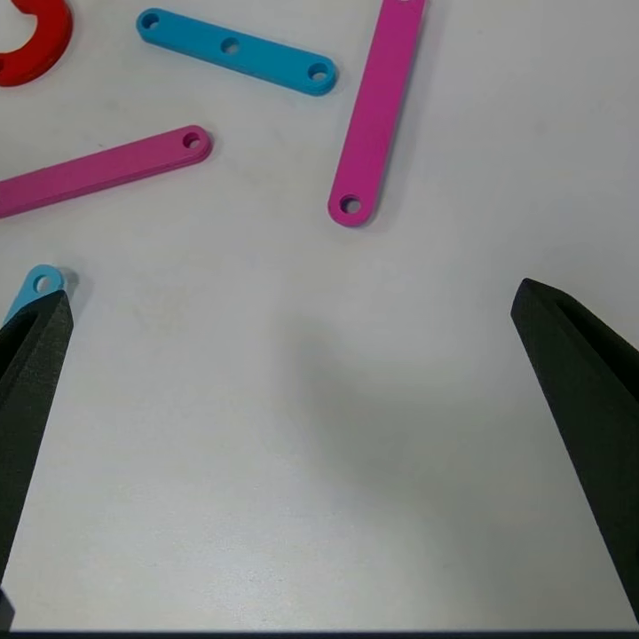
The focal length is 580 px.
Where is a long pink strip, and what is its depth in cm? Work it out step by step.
Position in the image: (360, 171)
Edge pixels: (354, 104), (397, 116)
Size in the image = √((397 - 354)² + (116 - 104)²) = 45 px
True size ≈ 2.1 cm
Depth = focal length × true size / size in the image = 580 × 2.1 / 45 = 27.1 cm
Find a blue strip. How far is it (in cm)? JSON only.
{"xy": [297, 69], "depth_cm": 28.3}
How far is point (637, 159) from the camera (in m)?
0.24
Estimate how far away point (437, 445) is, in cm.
23.3
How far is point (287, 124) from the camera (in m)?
0.28
